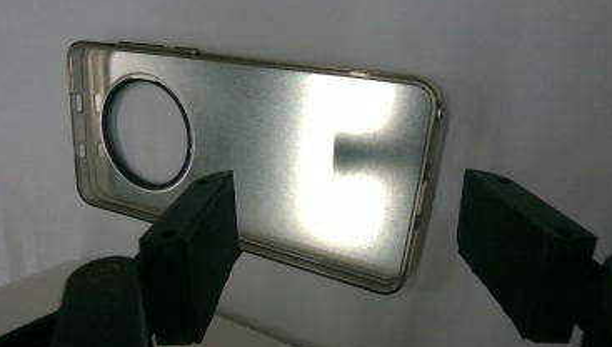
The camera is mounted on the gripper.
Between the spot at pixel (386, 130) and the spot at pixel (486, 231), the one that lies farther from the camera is the spot at pixel (386, 130).
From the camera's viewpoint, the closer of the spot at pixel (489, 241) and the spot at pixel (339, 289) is the spot at pixel (489, 241).
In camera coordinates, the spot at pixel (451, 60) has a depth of 11.4 centimetres.
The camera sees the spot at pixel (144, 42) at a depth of 16.5 centimetres.
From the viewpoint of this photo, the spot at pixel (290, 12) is 13.3 centimetres away.
